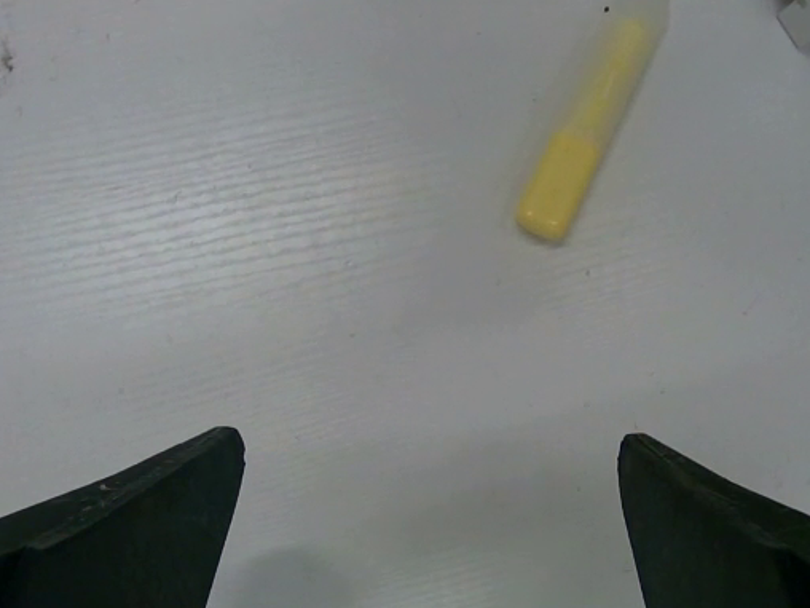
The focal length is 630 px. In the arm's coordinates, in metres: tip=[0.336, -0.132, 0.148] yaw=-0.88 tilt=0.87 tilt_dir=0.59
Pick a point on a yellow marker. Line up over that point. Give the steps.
Yellow marker: at (557, 187)
Spot straight below the gripper: (402, 404)
Gap right in the picture ≈ 0.064 m
Gap up in the picture ≈ 0.093 m
Picture right, in the arm's axes = (cos(yaw), sin(yaw)) = (cos(-0.88), sin(-0.88)) = (0.637, -0.771)
Picture up, in the arm's axes = (-sin(yaw), cos(yaw)) = (0.771, 0.637)
Move = gap right · picture right + gap up · picture up = 0.064 · (0.637, -0.771) + 0.093 · (0.771, 0.637) = (0.112, 0.010) m
Goal = tip + move = (0.336, -0.132) + (0.112, 0.010) = (0.448, -0.122) m
Distance to move = √(0.112² + 0.010²) = 0.112 m
Lined up before the move (within 0.02 m)? 0.112 ≥ 0.02, so no
